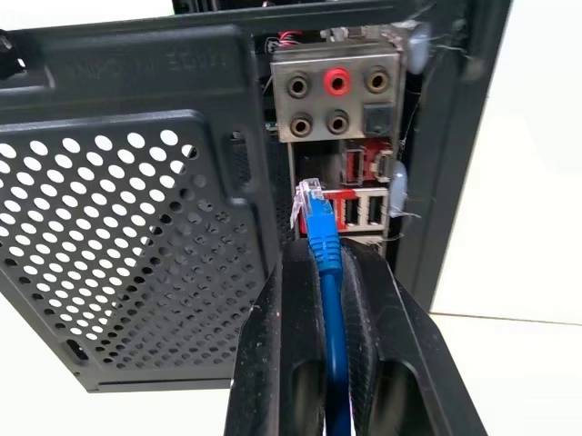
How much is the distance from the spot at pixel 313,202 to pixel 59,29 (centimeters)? It comes to 8.2 centimetres.
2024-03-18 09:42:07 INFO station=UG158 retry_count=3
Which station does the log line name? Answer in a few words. UG158
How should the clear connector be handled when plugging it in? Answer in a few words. Align it and push gently
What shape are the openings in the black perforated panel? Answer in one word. Round
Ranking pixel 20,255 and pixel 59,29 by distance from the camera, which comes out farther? Pixel 20,255 is deeper.
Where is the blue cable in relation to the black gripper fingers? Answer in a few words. Between the gripper fingers
